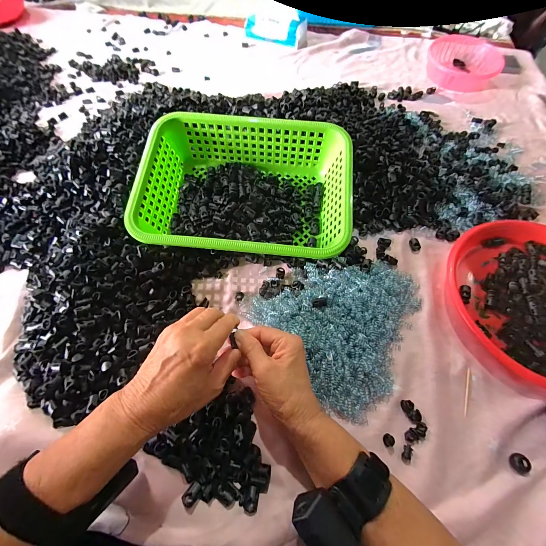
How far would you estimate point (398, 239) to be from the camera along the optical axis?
1.443 feet

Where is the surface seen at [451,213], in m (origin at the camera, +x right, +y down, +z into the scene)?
(0.304, -0.102, 0.452)

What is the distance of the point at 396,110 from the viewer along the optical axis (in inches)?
22.35

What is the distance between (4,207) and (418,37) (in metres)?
1.121

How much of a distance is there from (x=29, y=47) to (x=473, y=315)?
1276 mm

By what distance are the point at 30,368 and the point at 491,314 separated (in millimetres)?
617

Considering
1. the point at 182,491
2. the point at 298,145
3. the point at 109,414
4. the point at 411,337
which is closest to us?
the point at 109,414

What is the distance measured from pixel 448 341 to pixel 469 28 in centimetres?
99.7

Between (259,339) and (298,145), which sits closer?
(259,339)

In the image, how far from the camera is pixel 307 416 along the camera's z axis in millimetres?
260

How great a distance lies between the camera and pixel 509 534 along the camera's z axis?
268 millimetres

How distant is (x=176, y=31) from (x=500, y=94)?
36.58 inches

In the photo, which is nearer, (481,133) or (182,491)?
(182,491)

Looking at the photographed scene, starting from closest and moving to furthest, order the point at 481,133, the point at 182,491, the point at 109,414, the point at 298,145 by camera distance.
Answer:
the point at 109,414, the point at 182,491, the point at 298,145, the point at 481,133

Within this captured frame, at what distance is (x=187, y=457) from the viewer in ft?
0.963

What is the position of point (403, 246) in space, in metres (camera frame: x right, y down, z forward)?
(0.213, -0.043, 0.433)

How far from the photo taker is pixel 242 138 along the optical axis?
430mm

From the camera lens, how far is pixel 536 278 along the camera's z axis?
1.217 feet

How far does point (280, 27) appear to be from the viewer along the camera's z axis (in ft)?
2.396

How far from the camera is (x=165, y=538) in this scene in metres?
0.262

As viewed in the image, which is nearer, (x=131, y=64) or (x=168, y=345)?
(x=168, y=345)

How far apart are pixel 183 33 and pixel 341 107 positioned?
0.614 metres

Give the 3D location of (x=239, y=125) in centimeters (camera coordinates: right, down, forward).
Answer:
(-5.3, -23.0, 41.3)
